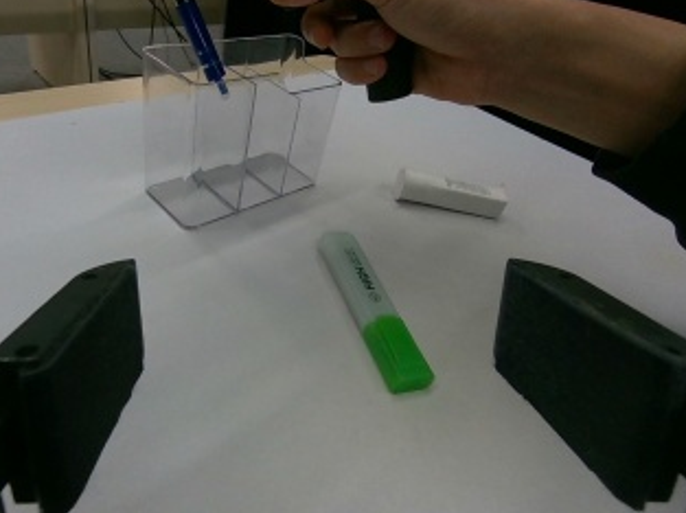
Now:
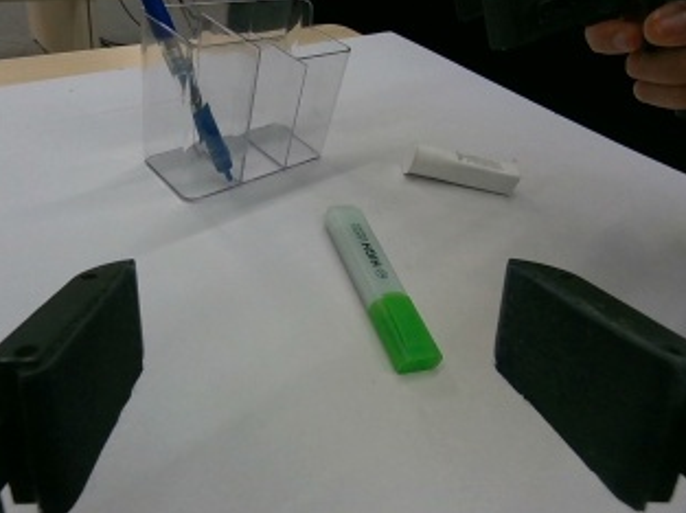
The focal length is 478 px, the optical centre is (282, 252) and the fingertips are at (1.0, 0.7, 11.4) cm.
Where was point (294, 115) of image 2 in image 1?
[289, 145]
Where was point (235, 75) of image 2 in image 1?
[232, 109]
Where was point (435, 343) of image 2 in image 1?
[426, 363]
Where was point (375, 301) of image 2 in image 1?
[369, 324]
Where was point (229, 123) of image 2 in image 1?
[226, 153]
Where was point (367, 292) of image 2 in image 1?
[361, 315]
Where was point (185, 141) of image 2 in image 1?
[184, 171]
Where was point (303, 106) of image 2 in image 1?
[297, 136]
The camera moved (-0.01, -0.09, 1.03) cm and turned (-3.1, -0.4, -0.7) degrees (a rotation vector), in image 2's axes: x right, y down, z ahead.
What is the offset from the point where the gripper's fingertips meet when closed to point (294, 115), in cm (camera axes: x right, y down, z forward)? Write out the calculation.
In image 1: (289, 145)
Lens distortion: small
Corrected for the turn = (289, 145) rotated by (3.1, 0.4, 0.7) degrees = (294, 118)
Shift in y = 118 - 115 = 3 px, too small to triangulate
Depth by eye: about 32.2 cm
Right of the camera = (x - centre x) * depth / focal length = (294 - 282) * 32.2 / 478 = 0.8 cm
Down from the camera = (y - centre y) * depth / focal length = (115 - 252) * 32.2 / 478 = -9.2 cm
Offset = (right, down, depth) - fingertips = (0.8, -9.2, 32.2) - (1.0, 0.7, 11.4) = (-0.2, -9.9, 20.8) cm
Between the fingers? no
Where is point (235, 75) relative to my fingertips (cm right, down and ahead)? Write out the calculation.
In image 1: (232, 109)
Lens distortion: small
Corrected for the turn = (232, 109) rotated by (3.1, 0.4, 0.7) degrees = (236, 80)
Shift in y = 80 - 75 = 5 px, too small to triangulate
Depth by eye: about 26.7 cm
Right of the camera = (x - centre x) * depth / focal length = (235 - 282) * 26.7 / 478 = -2.6 cm
Down from the camera = (y - centre y) * depth / focal length = (75 - 252) * 26.7 / 478 = -9.9 cm
Offset = (right, down, depth) - fingertips = (-2.6, -9.9, 26.7) - (1.0, 0.7, 11.4) = (-3.6, -10.6, 15.3) cm
Between the fingers? no
